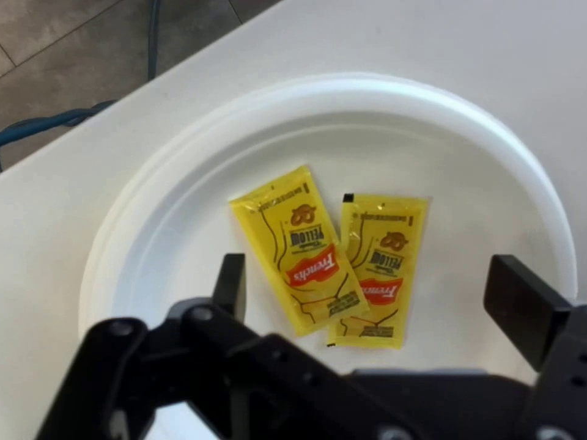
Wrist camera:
The yellow sachet at pixel x=281, y=214 is approximately 0.04 metres in width.
